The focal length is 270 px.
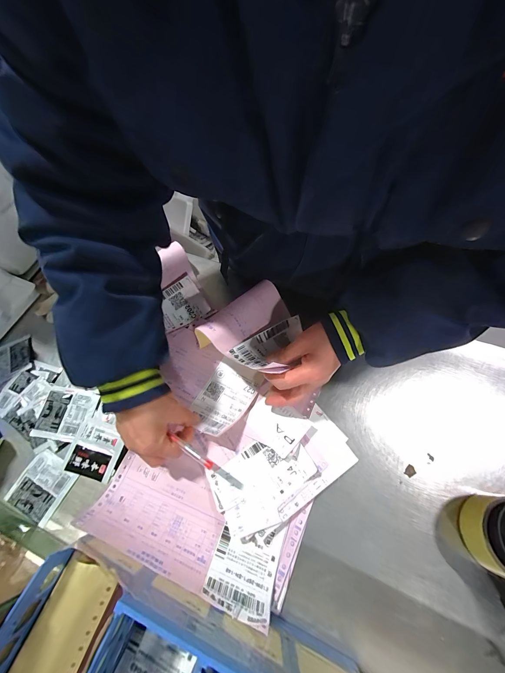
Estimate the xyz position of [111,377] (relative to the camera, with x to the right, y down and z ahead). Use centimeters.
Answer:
(-14.1, 4.1, 26.8)

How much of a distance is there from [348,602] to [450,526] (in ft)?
0.521

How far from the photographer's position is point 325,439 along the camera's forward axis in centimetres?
38.3

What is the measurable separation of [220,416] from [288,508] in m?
0.145

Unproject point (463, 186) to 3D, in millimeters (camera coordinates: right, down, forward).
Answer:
(116, -82, 147)

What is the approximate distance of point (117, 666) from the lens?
28.4 cm

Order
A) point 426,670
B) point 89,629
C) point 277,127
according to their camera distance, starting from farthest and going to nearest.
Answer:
point 426,670, point 89,629, point 277,127

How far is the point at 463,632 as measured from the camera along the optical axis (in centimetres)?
30.3

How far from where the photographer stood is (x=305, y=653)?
26.9 centimetres

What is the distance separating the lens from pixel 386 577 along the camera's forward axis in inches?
12.87

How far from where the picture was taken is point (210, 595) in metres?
0.284

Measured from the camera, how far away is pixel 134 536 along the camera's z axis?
12.46 inches

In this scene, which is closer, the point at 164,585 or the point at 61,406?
the point at 164,585

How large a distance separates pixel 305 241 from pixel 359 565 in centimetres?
40.6

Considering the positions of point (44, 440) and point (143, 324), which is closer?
point (143, 324)

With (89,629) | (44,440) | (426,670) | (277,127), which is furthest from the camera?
(44,440)

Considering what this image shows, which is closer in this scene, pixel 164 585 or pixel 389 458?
pixel 164 585

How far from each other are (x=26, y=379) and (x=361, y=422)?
51.9 centimetres

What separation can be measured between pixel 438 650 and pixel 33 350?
671mm

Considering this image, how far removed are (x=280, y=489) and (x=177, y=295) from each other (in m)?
0.347

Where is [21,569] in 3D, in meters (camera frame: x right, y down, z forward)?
(-0.278, 0.280, 0.323)

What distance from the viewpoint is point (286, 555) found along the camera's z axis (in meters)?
0.330

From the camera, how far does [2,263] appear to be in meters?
0.469
